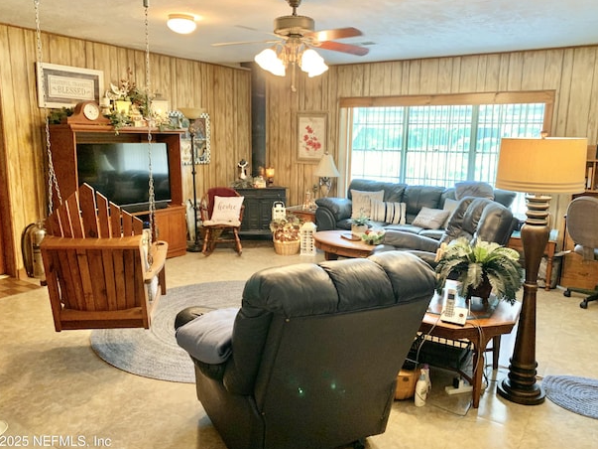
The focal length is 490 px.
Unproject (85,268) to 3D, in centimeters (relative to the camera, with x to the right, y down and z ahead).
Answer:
(-127, 26, 296)

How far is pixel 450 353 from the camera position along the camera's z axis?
120 inches

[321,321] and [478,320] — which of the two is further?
[478,320]

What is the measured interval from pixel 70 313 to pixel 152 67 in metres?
4.19

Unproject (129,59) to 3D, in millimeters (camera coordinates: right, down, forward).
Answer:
(-2054, -2001, 6024)

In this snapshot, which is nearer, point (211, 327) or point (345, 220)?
point (211, 327)

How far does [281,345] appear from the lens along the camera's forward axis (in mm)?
1842

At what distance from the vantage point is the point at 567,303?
4.67 meters

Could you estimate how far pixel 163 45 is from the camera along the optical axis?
19.0 ft

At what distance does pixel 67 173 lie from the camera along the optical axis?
17.0ft

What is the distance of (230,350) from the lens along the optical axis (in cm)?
207

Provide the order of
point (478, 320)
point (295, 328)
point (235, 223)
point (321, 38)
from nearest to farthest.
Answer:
point (295, 328) < point (478, 320) < point (321, 38) < point (235, 223)

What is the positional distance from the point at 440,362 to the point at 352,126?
4827mm

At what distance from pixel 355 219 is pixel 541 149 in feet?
10.5

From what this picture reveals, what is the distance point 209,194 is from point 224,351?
4.82 metres

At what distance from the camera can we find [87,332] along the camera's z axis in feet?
12.8

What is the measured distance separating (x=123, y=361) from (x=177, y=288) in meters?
1.60

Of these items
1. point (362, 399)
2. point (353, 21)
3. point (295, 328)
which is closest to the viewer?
point (295, 328)

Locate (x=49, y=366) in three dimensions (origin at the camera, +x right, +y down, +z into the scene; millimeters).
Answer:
(-1668, 944, 3327)

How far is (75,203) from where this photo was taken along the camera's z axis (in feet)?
9.76

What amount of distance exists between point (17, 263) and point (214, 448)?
376cm

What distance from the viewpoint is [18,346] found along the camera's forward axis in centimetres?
362

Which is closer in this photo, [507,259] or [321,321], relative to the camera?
[321,321]
